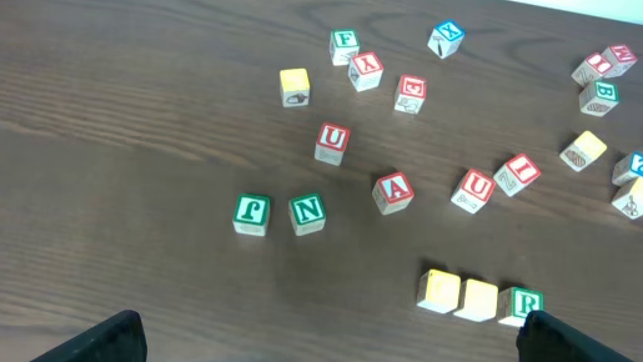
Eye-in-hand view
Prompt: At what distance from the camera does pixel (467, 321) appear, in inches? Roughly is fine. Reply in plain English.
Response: In this image, the depth of pixel (467, 321) is roughly 15 inches.

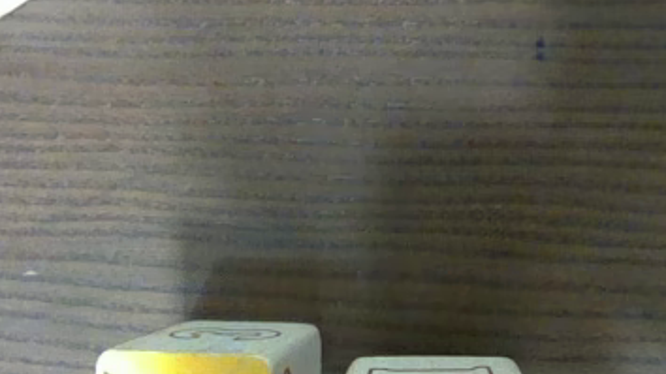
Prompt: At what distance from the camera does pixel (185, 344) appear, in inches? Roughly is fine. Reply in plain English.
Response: In this image, the depth of pixel (185, 344) is roughly 4 inches.

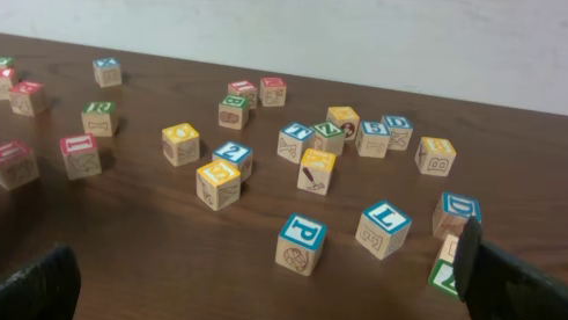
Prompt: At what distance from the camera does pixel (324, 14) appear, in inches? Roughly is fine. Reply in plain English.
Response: In this image, the depth of pixel (324, 14) is roughly 22 inches.

